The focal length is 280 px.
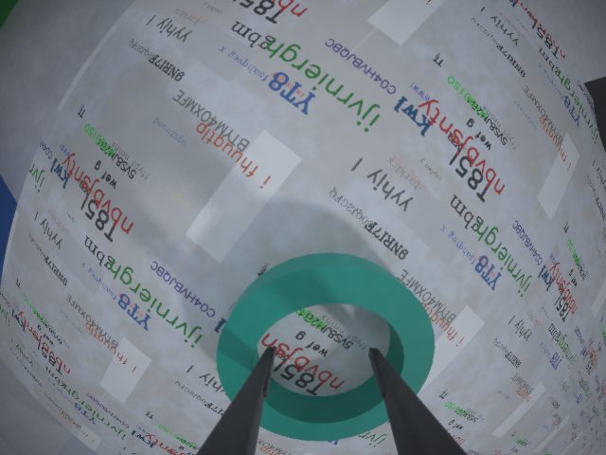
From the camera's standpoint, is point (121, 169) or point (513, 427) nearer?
point (121, 169)

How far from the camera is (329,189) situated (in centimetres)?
13.3

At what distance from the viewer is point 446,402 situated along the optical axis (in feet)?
0.506

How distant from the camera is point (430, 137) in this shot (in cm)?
13.0

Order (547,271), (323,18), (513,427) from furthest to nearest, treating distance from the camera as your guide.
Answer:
(513,427) > (547,271) > (323,18)

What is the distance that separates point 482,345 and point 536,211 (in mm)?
97

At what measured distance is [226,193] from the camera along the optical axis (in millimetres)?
132

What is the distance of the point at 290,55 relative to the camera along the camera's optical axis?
0.405 feet

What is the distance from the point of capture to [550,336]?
15.1 centimetres

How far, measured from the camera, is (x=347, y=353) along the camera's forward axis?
0.477 ft

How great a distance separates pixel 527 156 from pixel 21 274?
379 mm

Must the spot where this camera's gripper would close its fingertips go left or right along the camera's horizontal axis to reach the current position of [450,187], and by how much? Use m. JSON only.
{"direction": "right", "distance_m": 0.069}

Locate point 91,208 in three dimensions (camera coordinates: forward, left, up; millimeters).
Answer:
(131, 127, 12)

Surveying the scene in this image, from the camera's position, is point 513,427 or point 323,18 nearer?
point 323,18

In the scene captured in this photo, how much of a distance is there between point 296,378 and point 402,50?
0.197m

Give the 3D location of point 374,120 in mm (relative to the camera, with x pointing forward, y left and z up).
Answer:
(129, -36, 54)

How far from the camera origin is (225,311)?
141 millimetres

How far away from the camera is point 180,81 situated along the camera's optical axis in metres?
0.124

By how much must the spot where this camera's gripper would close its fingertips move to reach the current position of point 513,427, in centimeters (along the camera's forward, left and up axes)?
(3.0, -20.0, -13.3)

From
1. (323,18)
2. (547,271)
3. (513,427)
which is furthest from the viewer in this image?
(513,427)

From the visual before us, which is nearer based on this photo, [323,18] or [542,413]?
[323,18]

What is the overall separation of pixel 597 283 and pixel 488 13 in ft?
0.817

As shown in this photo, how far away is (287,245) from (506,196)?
0.134 m

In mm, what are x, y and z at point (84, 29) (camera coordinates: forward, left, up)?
(716, 961, 869)

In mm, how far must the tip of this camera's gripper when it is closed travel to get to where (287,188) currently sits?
87

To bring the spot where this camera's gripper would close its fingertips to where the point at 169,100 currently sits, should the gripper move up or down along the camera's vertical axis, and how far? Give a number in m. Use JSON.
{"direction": "up", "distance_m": 0.133}

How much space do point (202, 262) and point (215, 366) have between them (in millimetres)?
66
